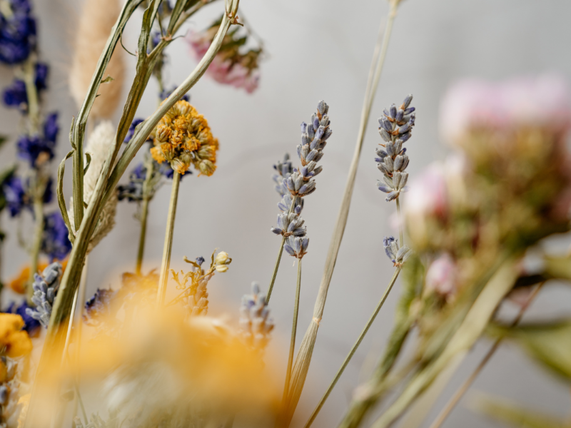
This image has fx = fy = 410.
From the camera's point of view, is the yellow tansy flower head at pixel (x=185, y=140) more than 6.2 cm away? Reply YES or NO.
YES.
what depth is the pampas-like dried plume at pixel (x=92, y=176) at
13.2 cm.
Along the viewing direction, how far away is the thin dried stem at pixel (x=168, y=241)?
12.5 cm.
